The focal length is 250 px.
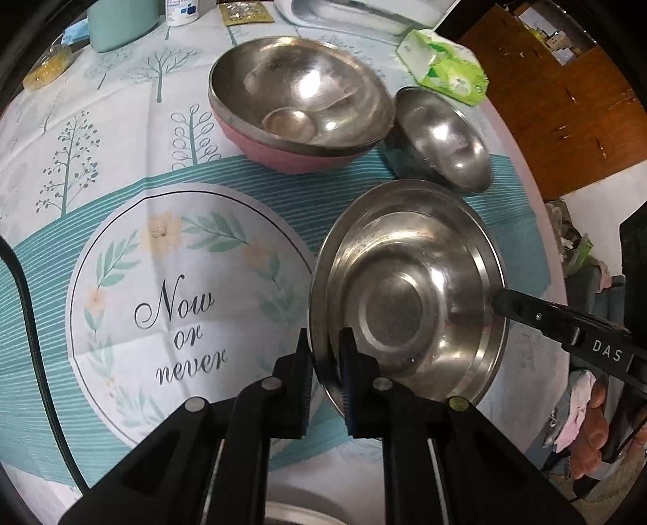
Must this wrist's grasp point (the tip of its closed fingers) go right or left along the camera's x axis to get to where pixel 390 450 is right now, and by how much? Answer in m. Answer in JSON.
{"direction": "right", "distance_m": 0.018}

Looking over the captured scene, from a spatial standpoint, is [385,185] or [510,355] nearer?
[385,185]

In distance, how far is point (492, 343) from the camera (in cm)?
14.3

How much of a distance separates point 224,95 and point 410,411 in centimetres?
17.4

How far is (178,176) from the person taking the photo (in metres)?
0.148

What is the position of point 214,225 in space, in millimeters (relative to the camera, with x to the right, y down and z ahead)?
(-71, -32, 152)

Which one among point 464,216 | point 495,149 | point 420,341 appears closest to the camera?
point 464,216

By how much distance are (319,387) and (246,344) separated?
56 millimetres

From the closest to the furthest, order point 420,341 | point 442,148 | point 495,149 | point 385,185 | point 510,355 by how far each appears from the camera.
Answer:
1. point 385,185
2. point 420,341
3. point 442,148
4. point 510,355
5. point 495,149

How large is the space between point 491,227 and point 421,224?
15.5 centimetres

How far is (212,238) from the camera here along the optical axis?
0.494 feet

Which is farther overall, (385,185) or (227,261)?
(227,261)

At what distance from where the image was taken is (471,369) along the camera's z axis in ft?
0.476

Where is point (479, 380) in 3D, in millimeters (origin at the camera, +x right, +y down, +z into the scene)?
(108, 73, 134)

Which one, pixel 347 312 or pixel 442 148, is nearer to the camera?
pixel 347 312

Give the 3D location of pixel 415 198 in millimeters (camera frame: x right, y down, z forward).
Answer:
(58, -47, 141)

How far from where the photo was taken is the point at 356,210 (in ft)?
0.384

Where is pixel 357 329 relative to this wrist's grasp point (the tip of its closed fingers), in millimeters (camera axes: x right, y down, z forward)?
(23, 1, 27)

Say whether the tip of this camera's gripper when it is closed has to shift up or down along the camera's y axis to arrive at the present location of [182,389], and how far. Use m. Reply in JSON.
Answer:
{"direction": "down", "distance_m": 0.039}

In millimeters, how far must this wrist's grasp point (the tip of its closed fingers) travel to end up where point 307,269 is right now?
53

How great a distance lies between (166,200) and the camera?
0.472ft

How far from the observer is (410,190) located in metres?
0.133

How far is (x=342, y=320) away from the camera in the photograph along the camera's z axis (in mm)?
152

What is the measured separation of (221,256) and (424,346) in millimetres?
156

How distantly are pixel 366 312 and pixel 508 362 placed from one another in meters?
0.215

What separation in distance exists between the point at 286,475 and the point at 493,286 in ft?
0.673

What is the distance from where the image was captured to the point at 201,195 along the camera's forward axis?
0.499 feet
